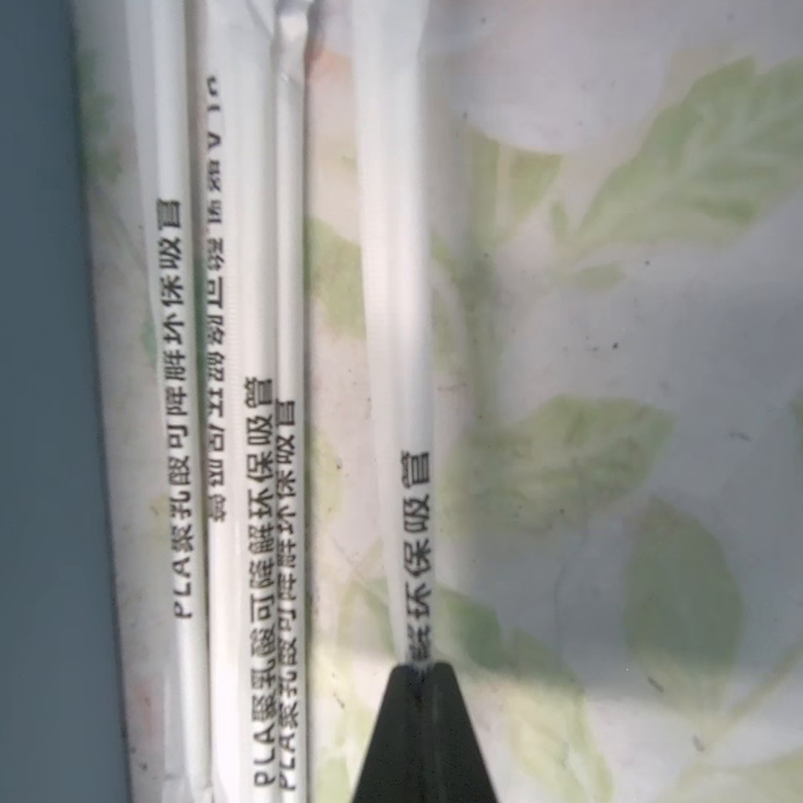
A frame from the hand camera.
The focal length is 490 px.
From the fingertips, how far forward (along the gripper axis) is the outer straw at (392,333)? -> about 1.2in
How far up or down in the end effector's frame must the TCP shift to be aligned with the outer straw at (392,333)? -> 2.2in up
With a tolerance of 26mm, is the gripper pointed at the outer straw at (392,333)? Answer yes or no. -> no
